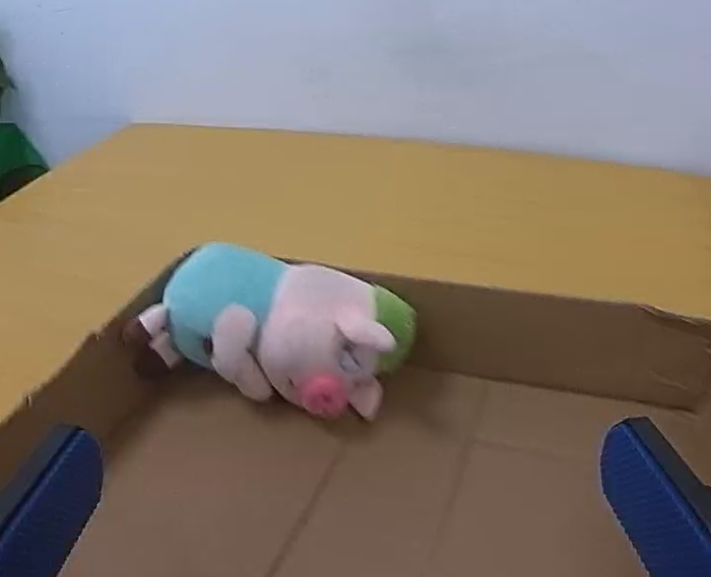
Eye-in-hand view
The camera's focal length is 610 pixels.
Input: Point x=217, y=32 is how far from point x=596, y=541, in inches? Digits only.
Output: 36.0
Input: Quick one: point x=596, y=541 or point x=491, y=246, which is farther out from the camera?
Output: point x=491, y=246
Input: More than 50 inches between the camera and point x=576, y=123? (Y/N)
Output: N
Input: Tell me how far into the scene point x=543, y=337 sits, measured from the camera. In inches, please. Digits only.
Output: 17.4
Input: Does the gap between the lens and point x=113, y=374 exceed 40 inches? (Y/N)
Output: N
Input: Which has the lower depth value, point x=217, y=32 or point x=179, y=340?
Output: point x=179, y=340
